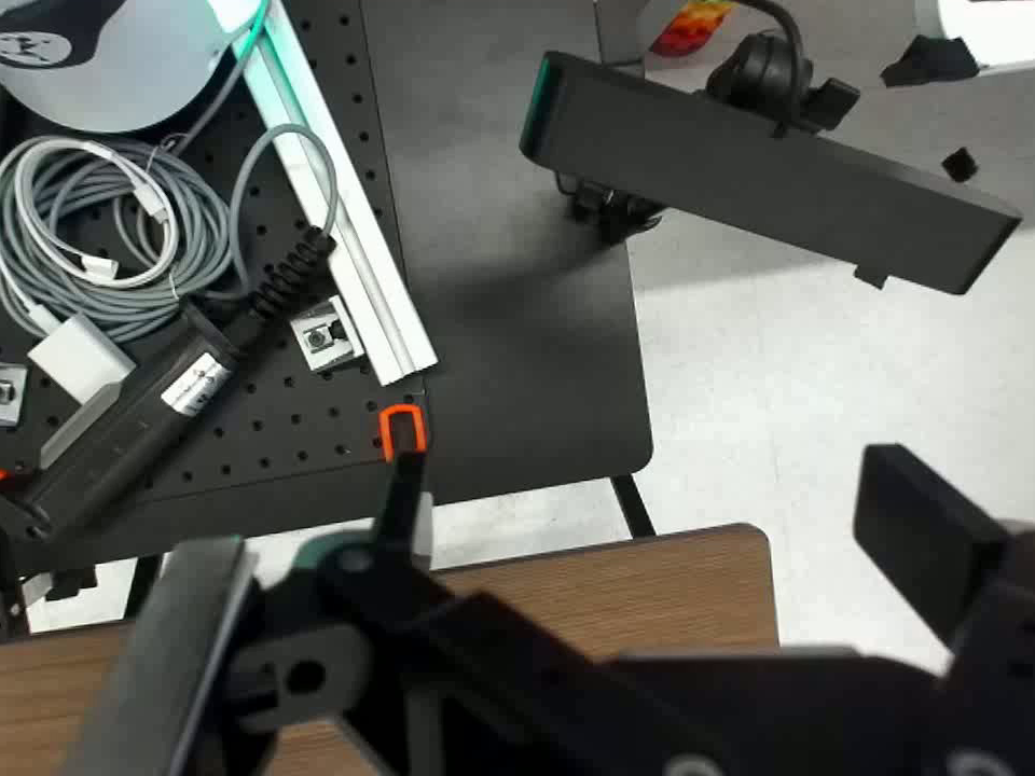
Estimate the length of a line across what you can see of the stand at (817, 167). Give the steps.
True size: about 16.5 cm
Edges: (527, 119), (993, 197)
Size in the image = sqrt((993 - 527)^2 + (197 - 119)^2) = 472 px
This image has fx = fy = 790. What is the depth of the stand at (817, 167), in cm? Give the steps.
Distance = focal length * true size / size in the image = 790 * 16.5 / 472 = 27.6 cm
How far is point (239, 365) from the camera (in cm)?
49.6
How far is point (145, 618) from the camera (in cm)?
10.0
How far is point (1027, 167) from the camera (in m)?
1.390
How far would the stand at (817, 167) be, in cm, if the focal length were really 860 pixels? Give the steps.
Distance = focal length * true size / size in the image = 860 * 16.5 / 472 = 30.1 cm
